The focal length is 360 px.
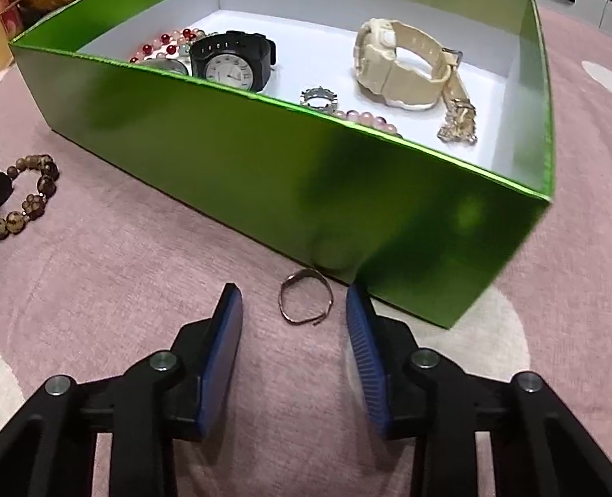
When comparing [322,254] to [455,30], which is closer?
[322,254]

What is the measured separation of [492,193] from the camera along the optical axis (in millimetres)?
67

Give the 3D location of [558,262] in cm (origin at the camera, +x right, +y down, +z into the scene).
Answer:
(11.7, 1.0, 13.6)

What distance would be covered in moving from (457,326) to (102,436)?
0.137 meters

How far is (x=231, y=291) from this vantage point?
0.388ft

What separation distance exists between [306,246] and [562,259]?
0.395ft

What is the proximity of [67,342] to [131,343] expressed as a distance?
3.1 centimetres

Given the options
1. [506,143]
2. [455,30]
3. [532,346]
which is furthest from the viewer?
[455,30]

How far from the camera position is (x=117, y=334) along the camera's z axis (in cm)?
12.5

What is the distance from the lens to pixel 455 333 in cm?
12.4

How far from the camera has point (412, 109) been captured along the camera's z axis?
0.191 metres

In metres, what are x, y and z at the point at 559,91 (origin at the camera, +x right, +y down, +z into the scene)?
(0.203, -0.115, 0.211)

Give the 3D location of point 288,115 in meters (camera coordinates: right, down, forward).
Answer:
(-0.004, -0.031, 0.080)

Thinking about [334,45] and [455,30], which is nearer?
[455,30]

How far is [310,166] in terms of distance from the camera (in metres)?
0.091

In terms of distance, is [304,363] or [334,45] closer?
[304,363]

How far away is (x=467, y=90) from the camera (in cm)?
20.3

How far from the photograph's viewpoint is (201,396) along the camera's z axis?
0.243 feet

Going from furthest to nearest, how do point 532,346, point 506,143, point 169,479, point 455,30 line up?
point 455,30
point 506,143
point 532,346
point 169,479

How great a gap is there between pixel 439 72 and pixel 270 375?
192 millimetres

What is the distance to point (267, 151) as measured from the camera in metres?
0.095

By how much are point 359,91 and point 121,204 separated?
15.0 cm
